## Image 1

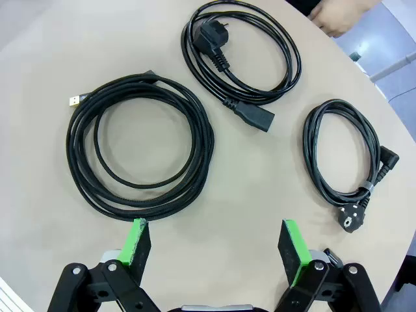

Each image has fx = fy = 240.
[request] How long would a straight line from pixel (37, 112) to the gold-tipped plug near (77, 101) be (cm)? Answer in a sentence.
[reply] The distance from pixel (37, 112) to the gold-tipped plug near (77, 101) is 5.9 cm.
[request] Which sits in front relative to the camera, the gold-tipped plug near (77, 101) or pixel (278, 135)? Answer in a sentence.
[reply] Between pixel (278, 135) and the gold-tipped plug near (77, 101), the nearer to the camera turns out to be the gold-tipped plug near (77, 101).
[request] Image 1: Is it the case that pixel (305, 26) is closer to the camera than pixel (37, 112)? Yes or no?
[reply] No
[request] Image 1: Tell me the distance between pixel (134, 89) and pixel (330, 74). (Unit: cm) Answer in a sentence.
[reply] The 3D distance between pixel (134, 89) and pixel (330, 74) comes to 27.9 cm.
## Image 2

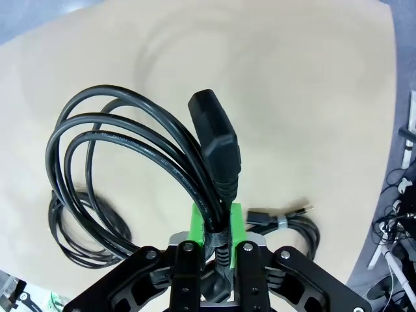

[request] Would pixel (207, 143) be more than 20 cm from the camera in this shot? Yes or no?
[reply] No
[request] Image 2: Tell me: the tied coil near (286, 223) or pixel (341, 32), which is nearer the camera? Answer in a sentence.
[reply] Between the tied coil near (286, 223) and pixel (341, 32), the one closer to the camera is pixel (341, 32).
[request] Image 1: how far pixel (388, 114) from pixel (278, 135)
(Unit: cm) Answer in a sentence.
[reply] Taking depth into account, pixel (388, 114) and pixel (278, 135) are 24.7 cm apart.
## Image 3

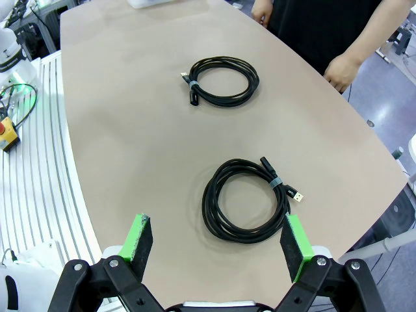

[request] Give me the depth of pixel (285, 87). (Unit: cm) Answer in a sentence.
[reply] In camera coordinates, pixel (285, 87) has a depth of 49.7 cm.
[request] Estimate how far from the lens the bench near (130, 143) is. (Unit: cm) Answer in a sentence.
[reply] Measured from the camera, the bench near (130, 143) is 40.8 cm away.
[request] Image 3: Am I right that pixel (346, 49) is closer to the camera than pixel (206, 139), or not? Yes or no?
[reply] No
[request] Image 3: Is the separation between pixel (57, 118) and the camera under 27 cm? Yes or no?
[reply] No
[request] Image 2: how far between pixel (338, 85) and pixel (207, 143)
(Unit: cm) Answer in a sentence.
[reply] Taking depth into account, pixel (338, 85) and pixel (207, 143) are 22.8 cm apart.
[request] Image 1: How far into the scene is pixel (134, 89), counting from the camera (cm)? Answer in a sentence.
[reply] From the lens, pixel (134, 89) is about 23.8 cm away.
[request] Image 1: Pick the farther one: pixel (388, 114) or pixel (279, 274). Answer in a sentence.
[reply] Of the pair pixel (388, 114) and pixel (279, 274), the one farther out is pixel (388, 114).
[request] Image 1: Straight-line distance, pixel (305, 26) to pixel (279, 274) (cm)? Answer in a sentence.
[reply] distance from pixel (305, 26) to pixel (279, 274) is roughly 36.7 cm
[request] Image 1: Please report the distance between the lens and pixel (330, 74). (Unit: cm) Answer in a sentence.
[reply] As far as I can tell, pixel (330, 74) is 30.6 cm from the camera.
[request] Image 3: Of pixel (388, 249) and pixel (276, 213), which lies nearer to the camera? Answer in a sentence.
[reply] In the depth comparison of pixel (388, 249) and pixel (276, 213), the closer one is pixel (276, 213).
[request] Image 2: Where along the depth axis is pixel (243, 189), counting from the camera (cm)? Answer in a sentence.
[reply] The depth of pixel (243, 189) is 30.2 cm.
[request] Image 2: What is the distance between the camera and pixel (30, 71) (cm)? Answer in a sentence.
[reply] Pixel (30, 71) is at a depth of 26.1 cm.
